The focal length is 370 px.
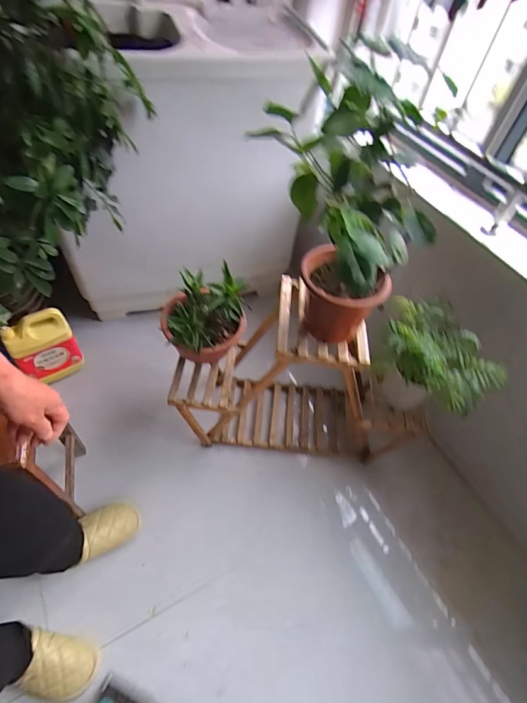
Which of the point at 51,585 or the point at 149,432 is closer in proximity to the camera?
the point at 51,585

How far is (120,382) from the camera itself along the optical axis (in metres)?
1.37

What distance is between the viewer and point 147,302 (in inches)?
57.14

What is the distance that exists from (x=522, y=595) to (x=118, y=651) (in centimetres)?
111.0

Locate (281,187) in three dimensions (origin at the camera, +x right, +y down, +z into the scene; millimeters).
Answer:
(53, -484, 1099)

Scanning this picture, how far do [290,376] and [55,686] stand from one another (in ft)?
3.28

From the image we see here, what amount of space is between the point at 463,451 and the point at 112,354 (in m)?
1.29

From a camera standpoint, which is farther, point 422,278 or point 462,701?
point 462,701

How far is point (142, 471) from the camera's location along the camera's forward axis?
3.874ft

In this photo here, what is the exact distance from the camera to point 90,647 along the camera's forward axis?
0.88 meters

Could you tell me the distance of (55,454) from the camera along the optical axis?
44.17 inches

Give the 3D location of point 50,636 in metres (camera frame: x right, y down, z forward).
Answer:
(-0.491, 0.656, 0.861)

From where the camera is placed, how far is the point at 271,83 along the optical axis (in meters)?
0.97

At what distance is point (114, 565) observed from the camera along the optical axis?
3.306 ft

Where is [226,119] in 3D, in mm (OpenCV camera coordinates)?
(-97, -608, 980)

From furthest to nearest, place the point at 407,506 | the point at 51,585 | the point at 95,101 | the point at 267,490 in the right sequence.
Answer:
the point at 407,506 > the point at 267,490 > the point at 51,585 > the point at 95,101

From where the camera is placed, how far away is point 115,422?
1.25 m

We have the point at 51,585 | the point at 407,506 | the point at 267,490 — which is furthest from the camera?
the point at 407,506

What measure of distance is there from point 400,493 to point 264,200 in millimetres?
1088

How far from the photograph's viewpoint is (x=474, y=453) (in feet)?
3.95

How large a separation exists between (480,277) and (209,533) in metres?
1.03

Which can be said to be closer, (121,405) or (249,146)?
(249,146)

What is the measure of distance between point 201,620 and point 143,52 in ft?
4.59
